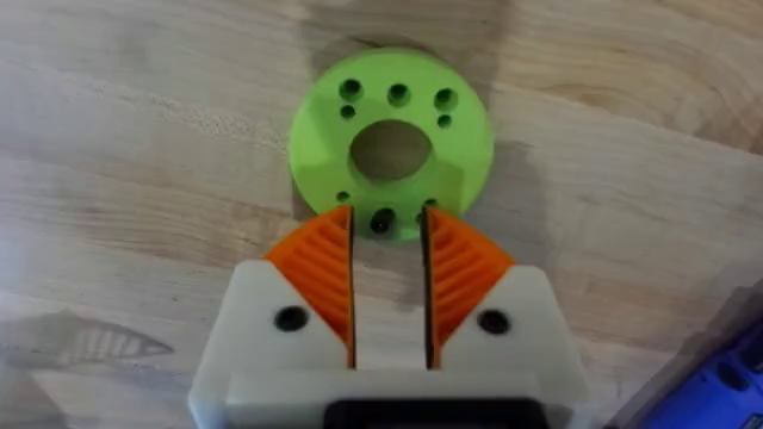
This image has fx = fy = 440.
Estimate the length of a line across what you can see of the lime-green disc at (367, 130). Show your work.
Real size ≈ 8.6 cm
Endpoints: (306, 98), (480, 189)
Size in pixels = √((480 - 306)² + (189 - 98)²) = 196 px
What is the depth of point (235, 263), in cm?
23.9
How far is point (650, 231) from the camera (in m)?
0.239
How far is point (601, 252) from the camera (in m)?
0.245
